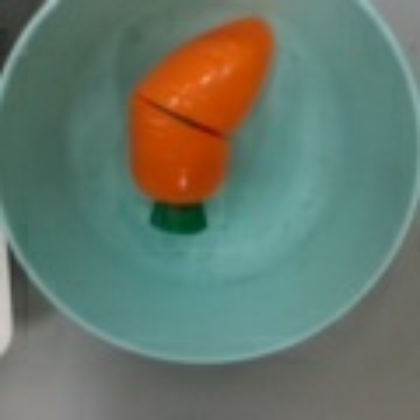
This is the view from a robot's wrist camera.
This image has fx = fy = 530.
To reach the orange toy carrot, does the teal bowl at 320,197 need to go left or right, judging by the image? left
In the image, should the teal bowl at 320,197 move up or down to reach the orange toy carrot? up
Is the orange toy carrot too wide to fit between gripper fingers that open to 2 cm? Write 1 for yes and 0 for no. 1
